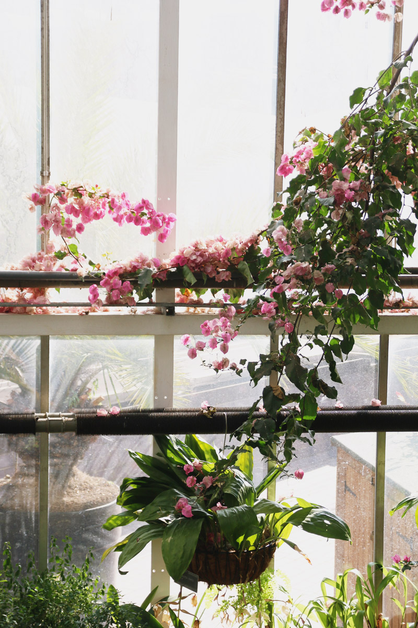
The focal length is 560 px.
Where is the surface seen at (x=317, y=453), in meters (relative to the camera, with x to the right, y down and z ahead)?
(0.58, 0.74, 2.97)

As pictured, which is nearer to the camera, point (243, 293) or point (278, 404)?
point (278, 404)

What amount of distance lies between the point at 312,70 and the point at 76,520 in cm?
257

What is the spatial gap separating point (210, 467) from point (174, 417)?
280mm

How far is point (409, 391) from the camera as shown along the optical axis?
10.1 ft

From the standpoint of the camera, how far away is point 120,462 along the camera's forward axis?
9.16 ft

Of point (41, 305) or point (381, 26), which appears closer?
point (41, 305)

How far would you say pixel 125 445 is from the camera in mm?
2803

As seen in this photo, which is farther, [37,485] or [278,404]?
[37,485]

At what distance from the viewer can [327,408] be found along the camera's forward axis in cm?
271

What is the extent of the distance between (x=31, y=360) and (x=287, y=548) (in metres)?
1.63

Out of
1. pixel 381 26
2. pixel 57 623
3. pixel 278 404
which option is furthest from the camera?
pixel 381 26

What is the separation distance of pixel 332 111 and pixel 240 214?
736 millimetres

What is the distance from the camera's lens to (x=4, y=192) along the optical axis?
264 centimetres

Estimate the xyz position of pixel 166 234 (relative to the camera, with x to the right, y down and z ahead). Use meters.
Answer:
(-0.19, -0.36, 2.56)

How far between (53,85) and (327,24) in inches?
56.2

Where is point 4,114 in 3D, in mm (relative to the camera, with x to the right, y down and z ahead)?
(-945, -919, 2582)

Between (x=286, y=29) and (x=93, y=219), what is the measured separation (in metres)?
1.41

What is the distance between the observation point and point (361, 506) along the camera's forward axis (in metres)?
2.99

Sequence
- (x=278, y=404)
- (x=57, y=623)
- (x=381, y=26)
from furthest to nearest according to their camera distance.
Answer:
(x=381, y=26), (x=57, y=623), (x=278, y=404)

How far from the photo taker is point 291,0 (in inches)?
112

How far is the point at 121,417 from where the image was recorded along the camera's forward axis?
2529mm

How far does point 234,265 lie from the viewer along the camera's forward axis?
97.7 inches
